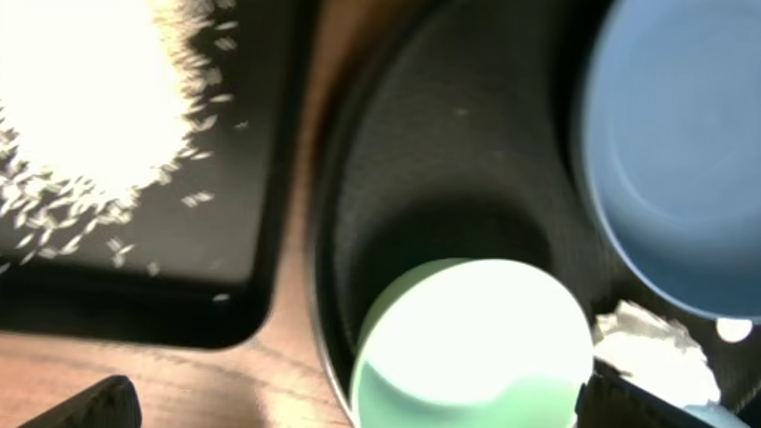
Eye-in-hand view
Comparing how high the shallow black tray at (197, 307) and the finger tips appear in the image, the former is higher.
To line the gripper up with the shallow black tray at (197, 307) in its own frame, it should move 7.9 centimetres to the left and 6.6 centimetres down.
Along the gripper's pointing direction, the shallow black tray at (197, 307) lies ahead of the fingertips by 12.4 centimetres.
